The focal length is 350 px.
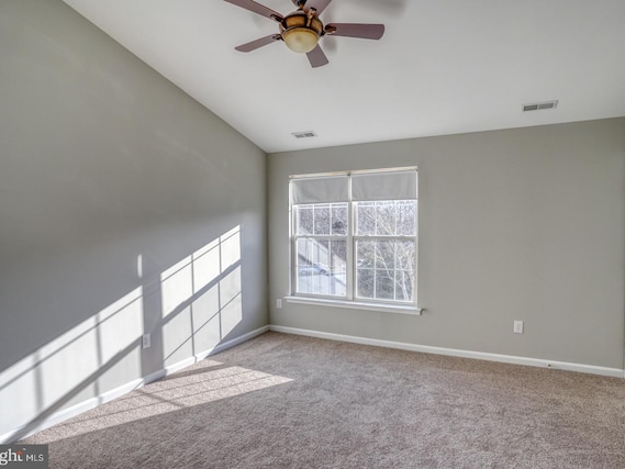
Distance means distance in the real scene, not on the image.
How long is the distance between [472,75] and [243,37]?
6.22ft

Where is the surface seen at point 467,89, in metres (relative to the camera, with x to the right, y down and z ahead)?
(1.36, -1.28, 3.05)

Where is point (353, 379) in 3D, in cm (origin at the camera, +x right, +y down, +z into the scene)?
(38, 135, 326)

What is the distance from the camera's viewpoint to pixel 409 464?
81.5 inches

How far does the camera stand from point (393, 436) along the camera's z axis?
2354mm

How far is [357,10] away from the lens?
2416 mm

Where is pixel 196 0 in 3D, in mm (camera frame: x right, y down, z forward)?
(-828, -1670, 2537)

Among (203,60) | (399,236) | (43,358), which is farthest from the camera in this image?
(399,236)

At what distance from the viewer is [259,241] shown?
4733mm

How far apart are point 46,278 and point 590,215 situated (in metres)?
4.59

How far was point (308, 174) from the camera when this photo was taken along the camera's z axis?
459cm

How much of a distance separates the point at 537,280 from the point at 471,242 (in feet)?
2.35

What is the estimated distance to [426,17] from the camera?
94.1 inches

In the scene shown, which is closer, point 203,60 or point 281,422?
point 281,422

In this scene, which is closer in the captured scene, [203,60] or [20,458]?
[20,458]

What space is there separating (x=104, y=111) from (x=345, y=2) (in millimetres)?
2073

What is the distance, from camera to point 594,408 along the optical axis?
265 centimetres

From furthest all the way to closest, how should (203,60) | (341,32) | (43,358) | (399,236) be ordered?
(399,236), (203,60), (43,358), (341,32)

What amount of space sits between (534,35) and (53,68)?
3.44 meters

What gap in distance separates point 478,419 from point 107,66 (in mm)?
4014

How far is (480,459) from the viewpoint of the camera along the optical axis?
6.87ft

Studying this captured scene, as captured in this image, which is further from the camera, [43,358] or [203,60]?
[203,60]

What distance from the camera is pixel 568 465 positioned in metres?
2.03
